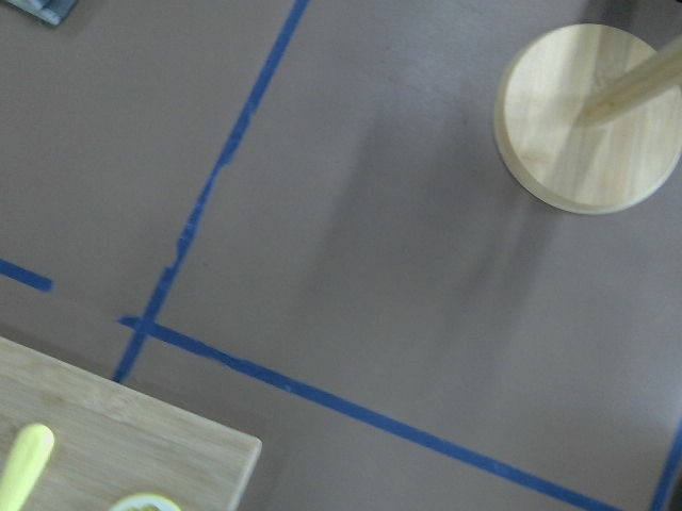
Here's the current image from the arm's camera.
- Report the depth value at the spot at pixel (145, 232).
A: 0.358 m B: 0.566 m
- A
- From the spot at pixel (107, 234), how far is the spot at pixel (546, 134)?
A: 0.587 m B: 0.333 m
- B
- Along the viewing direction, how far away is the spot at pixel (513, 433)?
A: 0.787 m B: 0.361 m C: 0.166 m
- B
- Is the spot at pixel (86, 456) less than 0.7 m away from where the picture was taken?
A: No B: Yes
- B
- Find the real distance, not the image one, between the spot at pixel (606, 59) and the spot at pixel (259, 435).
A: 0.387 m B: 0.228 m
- A
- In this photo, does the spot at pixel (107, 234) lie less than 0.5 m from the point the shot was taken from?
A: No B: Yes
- B
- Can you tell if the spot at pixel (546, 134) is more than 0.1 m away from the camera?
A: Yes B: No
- A
